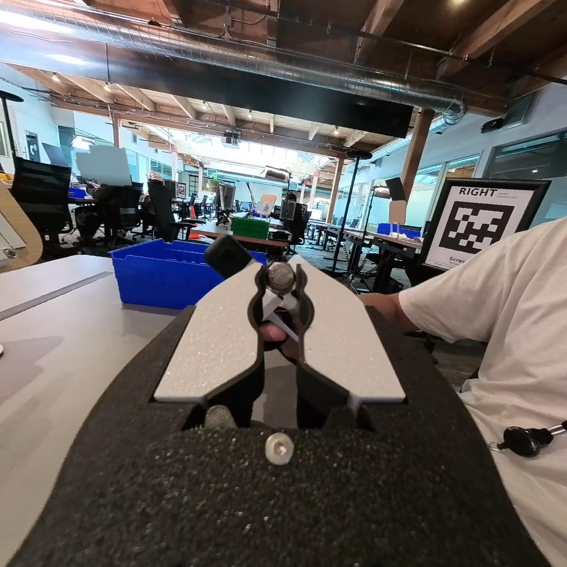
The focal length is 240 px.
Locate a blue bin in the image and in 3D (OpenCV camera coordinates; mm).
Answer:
[165,276], at (-224, -14, 452)

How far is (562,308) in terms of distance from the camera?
1.007 ft

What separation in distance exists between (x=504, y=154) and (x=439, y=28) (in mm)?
1971

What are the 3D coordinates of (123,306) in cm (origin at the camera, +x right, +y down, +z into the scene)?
(-31.2, 4.5, 46.4)

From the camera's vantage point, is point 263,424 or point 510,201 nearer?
point 263,424

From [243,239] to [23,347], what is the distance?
1530mm

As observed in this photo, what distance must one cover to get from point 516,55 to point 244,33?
3.442 metres

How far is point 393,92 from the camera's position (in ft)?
10.518

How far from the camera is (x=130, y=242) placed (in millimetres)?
3860

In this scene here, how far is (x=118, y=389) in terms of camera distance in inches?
2.52

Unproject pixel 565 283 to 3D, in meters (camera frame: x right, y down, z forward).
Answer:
(0.369, 0.000, 0.311)

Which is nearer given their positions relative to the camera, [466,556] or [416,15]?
[466,556]

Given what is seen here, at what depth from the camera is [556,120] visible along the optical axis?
9.466 feet

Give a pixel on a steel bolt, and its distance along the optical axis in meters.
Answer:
[280,277], 0.132 meters

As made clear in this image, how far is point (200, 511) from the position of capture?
0.041 m

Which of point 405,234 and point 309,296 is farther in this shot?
point 405,234

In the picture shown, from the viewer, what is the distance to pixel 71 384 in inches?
10.61

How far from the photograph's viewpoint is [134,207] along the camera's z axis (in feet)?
11.434

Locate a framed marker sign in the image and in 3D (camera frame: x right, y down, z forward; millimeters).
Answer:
[478,223], at (601, -183, 732)

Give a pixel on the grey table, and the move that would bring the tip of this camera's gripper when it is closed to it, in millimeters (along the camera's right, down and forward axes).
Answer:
(61, 337), offset (-322, 88, 203)

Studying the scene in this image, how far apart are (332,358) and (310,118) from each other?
4635 mm
